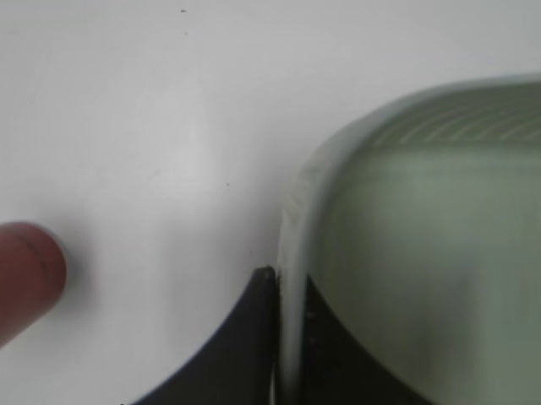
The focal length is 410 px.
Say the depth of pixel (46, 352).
Somewhere near 25.2cm.
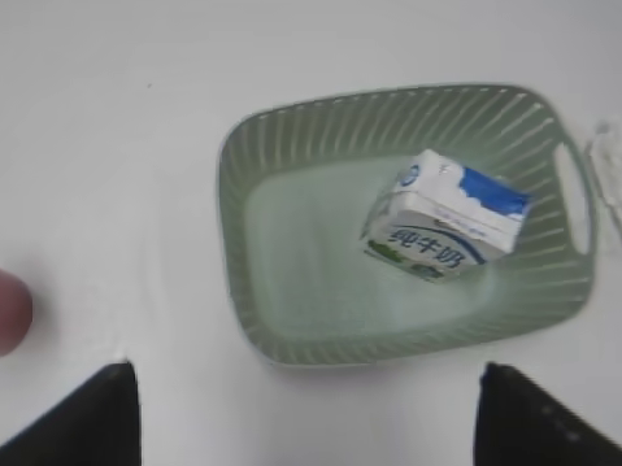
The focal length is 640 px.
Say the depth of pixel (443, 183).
Somewhere near 35.7cm.
